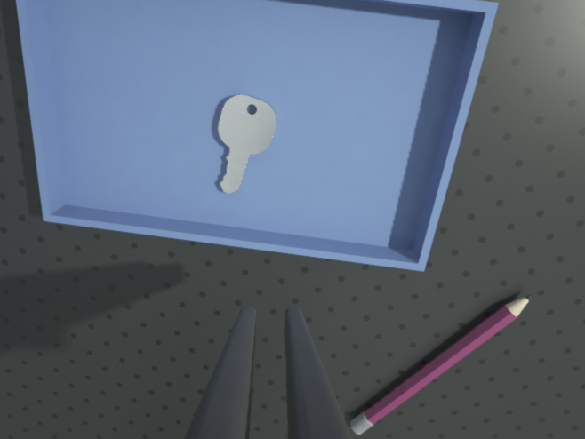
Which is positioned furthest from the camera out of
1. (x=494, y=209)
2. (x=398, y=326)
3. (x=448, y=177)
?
(x=398, y=326)

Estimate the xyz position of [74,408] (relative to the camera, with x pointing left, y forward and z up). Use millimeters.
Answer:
(125, 246, -109)

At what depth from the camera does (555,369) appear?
217mm

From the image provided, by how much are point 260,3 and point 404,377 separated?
18.6cm

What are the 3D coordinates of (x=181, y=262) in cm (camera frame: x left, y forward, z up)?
(5.2, 20.5, -2.0)

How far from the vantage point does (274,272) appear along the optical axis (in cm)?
20.4

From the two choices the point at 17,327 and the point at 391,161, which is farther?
the point at 17,327

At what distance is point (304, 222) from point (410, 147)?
0.05 meters

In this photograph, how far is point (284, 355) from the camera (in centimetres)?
22.3

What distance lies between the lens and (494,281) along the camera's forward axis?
19.9 cm

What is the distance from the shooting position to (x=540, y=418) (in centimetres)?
22.9

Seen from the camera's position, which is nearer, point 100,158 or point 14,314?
point 100,158

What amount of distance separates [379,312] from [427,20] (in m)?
0.13

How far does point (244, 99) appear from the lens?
167 mm

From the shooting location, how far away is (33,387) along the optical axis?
24.2cm

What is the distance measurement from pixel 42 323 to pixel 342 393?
162 millimetres

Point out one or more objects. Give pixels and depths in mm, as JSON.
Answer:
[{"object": "pencil", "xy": [439, 364], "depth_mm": 211}, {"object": "tray", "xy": [281, 45], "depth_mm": 163}, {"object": "key", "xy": [244, 134], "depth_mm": 173}]

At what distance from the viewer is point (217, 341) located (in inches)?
8.74
